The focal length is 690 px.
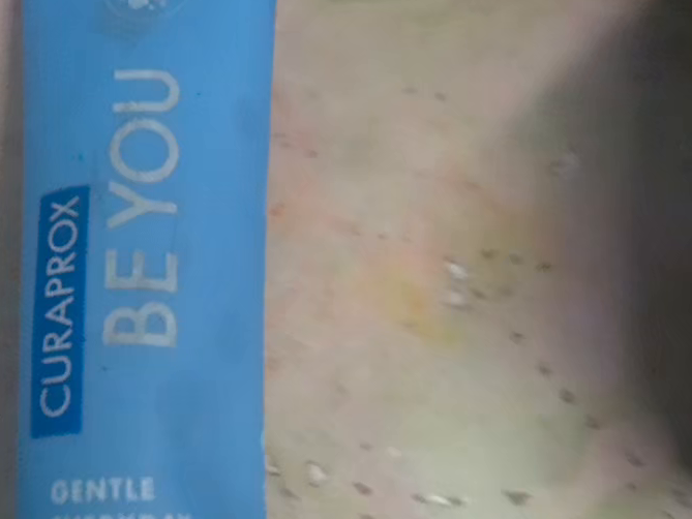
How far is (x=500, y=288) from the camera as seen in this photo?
0.430ft

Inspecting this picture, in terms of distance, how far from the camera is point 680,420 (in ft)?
0.441

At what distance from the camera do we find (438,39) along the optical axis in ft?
0.466

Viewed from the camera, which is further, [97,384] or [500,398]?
[500,398]

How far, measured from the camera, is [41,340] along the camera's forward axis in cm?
8.3

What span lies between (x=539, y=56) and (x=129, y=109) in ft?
0.273

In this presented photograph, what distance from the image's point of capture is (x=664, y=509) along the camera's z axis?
0.129 metres

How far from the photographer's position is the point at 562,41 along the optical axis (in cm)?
15.0

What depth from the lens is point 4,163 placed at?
110 millimetres

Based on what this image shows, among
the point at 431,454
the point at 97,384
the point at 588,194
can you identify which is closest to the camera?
the point at 97,384

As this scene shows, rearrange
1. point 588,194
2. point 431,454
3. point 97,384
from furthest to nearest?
point 588,194 → point 431,454 → point 97,384

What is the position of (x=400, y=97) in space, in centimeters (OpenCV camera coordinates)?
(0.8, -2.7, 13.6)

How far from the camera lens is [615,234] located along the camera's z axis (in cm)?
14.1

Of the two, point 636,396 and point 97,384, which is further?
point 636,396

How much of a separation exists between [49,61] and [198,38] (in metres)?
0.023

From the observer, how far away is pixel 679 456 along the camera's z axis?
5.22 inches

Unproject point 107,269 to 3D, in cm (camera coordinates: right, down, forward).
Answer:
(-3.1, 0.1, 8.7)

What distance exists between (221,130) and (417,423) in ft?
0.180

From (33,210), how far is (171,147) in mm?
21

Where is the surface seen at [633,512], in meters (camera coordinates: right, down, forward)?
(0.044, 0.039, 0.127)

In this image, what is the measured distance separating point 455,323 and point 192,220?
0.053 metres

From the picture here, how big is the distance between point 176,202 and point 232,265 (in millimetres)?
11
